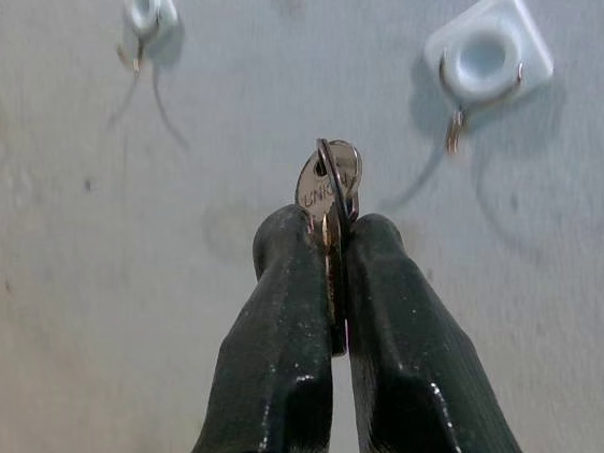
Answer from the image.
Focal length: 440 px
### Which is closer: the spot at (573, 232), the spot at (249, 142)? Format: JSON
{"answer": "spot at (573, 232)"}

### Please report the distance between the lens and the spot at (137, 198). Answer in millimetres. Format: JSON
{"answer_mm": 336}

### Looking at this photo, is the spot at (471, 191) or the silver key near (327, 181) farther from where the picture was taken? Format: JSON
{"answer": "spot at (471, 191)"}

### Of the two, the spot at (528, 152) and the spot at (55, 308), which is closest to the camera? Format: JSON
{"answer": "spot at (528, 152)"}

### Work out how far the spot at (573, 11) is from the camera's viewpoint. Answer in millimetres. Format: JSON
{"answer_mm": 163}

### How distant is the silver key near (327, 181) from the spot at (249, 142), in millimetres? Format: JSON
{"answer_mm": 173}

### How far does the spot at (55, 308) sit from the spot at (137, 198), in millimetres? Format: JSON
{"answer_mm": 201}

